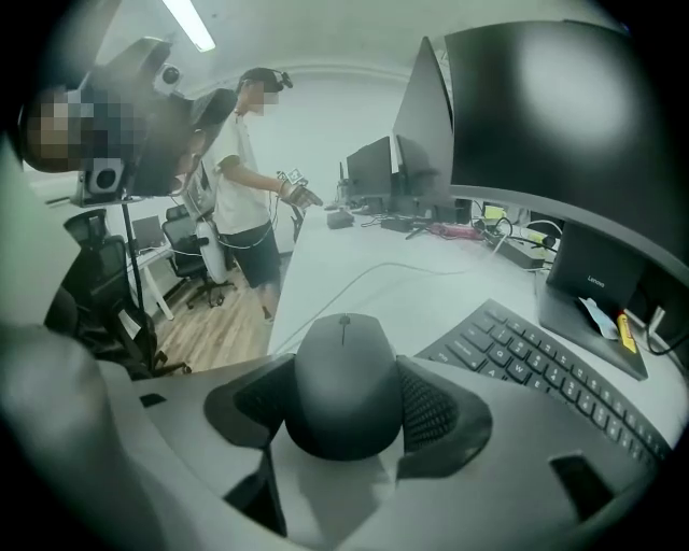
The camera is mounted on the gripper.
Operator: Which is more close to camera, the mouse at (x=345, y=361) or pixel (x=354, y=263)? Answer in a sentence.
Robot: The mouse at (x=345, y=361) and pixel (x=354, y=263) differ in depth, and the closer of them is the mouse at (x=345, y=361).
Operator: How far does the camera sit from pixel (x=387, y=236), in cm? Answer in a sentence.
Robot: Seen from the camera, pixel (x=387, y=236) lies at a depth of 48.8 cm.
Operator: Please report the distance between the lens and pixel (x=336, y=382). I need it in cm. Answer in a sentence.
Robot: Pixel (x=336, y=382) appears at a camera distance of 7.0 cm.
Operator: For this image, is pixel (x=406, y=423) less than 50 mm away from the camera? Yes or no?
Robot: No
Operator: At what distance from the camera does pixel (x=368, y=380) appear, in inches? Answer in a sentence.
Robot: From the lens, pixel (x=368, y=380) is about 2.8 in away.
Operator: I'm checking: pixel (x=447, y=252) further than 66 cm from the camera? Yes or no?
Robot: No
